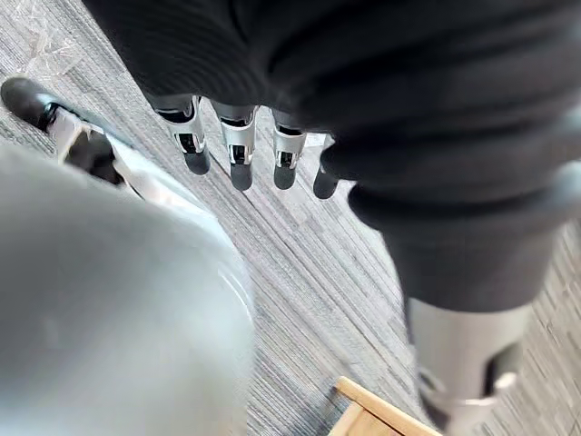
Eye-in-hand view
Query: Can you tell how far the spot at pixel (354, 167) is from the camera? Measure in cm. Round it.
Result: 7 cm
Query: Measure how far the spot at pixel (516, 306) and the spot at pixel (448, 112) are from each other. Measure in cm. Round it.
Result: 4 cm
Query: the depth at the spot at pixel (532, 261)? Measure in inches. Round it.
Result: 2 in
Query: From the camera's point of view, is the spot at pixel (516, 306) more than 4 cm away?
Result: yes
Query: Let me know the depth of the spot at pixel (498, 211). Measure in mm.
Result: 53 mm
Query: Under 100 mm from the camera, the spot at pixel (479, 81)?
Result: yes
